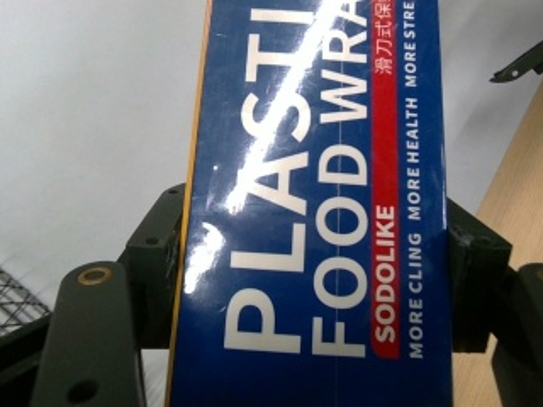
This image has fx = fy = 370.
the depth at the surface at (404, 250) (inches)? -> The camera is 2.8 inches from the surface at (404, 250).
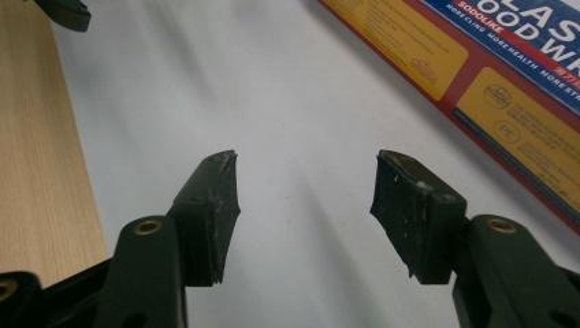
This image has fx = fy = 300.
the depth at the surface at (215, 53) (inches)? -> The camera is 8.6 inches from the surface at (215, 53).
